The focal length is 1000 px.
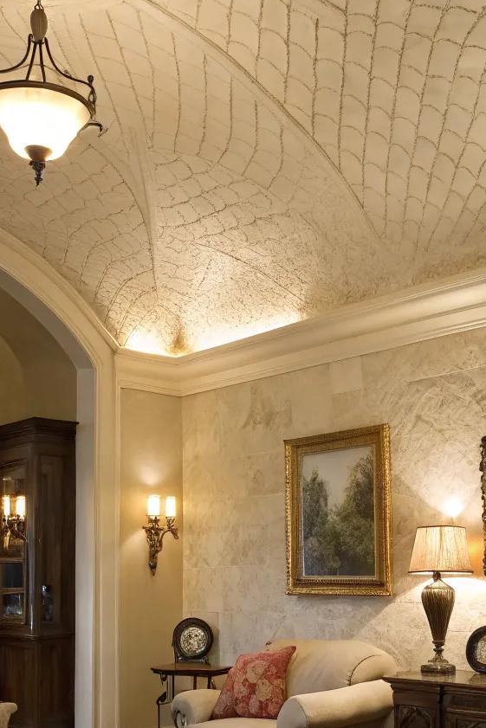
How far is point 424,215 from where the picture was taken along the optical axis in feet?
19.9

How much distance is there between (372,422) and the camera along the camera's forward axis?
6508mm

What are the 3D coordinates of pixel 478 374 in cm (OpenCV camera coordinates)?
(139, 6, 589)

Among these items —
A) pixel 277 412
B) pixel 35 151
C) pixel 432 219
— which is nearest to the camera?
pixel 35 151

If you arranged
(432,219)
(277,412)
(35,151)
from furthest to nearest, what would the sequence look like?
(277,412) > (432,219) > (35,151)

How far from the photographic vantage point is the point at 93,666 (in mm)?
7159

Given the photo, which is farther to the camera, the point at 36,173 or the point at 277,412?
the point at 277,412

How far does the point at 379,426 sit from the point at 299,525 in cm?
98

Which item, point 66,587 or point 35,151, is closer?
point 35,151

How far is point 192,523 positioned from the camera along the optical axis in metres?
7.81

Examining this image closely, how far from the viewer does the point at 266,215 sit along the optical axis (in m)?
6.72

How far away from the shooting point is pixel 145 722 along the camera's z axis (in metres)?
7.39

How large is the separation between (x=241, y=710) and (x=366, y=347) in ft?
7.99

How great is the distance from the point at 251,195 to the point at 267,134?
676mm

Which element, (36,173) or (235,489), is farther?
(235,489)

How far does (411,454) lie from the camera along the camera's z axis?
20.4ft

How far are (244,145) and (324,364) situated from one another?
64.5 inches

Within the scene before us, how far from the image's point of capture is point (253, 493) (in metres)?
7.30

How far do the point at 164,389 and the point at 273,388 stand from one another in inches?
43.5

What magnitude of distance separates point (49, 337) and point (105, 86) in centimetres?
258

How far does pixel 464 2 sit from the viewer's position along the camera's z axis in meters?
4.59

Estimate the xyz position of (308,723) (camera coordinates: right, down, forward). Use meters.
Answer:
(0.35, 1.93, 5.29)

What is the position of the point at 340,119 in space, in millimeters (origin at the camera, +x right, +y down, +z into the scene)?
(545, -1359, 5637)
